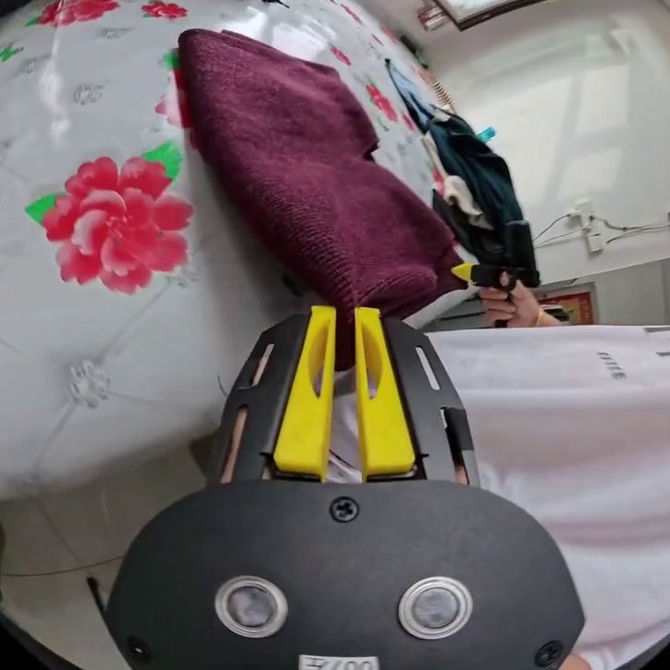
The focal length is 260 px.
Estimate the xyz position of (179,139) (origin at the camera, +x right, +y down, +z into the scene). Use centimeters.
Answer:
(-20.3, -23.7, 23.5)

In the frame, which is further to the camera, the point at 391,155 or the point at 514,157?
the point at 514,157

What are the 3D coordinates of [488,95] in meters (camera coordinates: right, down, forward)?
(1.308, -2.030, 1.376)

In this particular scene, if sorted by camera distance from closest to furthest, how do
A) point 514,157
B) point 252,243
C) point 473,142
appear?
1. point 252,243
2. point 473,142
3. point 514,157

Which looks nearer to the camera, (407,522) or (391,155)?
(407,522)

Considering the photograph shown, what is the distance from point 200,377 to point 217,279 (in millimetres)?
104

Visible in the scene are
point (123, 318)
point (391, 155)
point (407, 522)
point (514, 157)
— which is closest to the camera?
point (407, 522)

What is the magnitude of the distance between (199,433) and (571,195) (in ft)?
7.944

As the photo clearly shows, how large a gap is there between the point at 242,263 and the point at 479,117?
2.548 m

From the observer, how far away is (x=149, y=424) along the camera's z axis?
0.206 meters

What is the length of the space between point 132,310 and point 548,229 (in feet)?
7.745

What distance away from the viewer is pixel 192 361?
241 millimetres

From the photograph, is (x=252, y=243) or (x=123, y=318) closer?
(x=123, y=318)

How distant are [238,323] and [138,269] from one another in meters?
0.121

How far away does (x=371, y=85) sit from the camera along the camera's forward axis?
0.642 m

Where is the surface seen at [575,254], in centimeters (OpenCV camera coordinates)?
(181.1, -56.1, 137.8)

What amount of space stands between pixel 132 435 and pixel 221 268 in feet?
0.639

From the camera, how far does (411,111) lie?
834mm

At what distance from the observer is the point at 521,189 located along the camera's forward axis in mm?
1525

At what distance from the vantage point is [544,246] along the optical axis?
1.547m

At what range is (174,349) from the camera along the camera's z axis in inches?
9.04

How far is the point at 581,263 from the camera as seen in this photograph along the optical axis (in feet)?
4.462

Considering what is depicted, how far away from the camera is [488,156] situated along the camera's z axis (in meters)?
0.918
